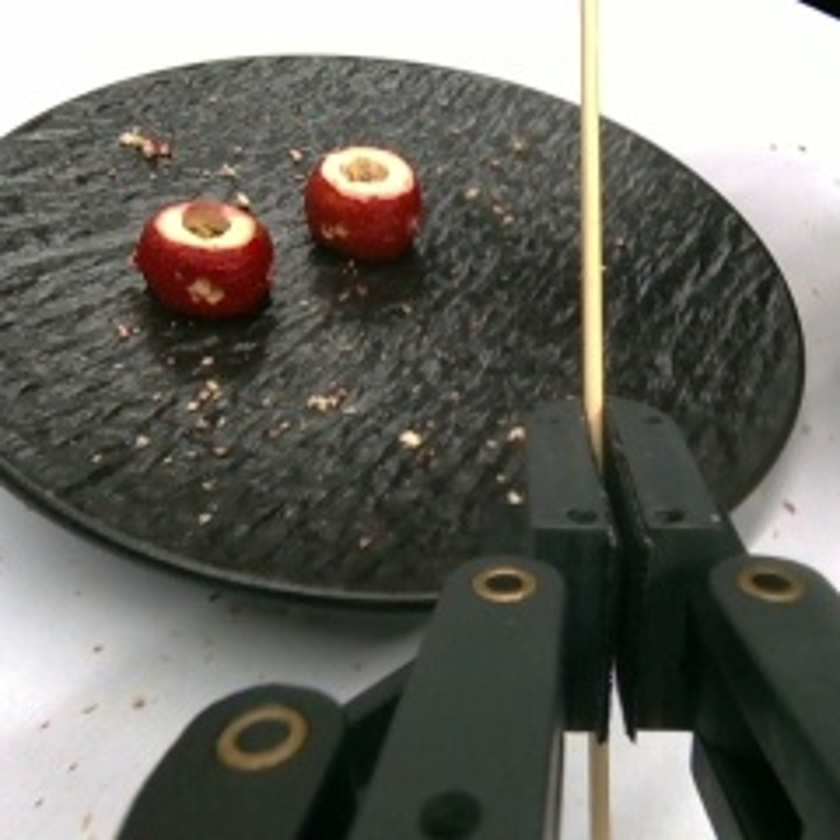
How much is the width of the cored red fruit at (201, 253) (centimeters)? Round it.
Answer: 3 cm.
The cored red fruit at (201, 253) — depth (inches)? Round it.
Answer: 7 in.
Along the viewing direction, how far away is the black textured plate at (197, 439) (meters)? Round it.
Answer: 0.15 m.
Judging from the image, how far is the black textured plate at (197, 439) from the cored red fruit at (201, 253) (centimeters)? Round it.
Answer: 4 cm.
